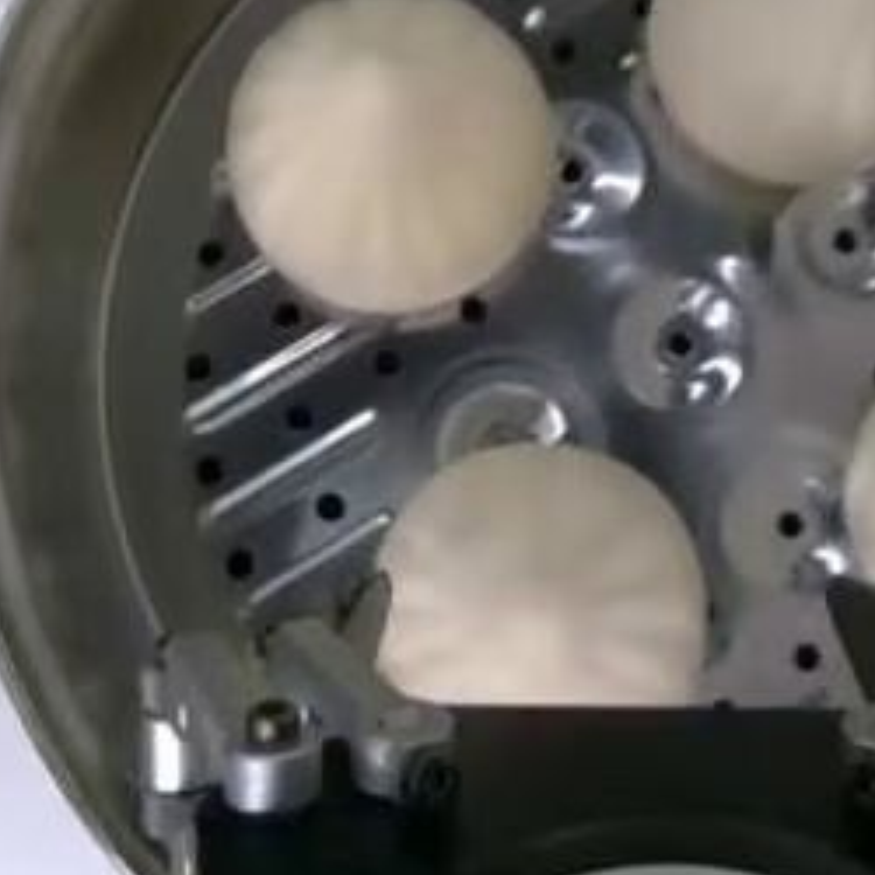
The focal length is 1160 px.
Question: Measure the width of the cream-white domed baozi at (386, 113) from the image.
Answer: about 7.3 cm

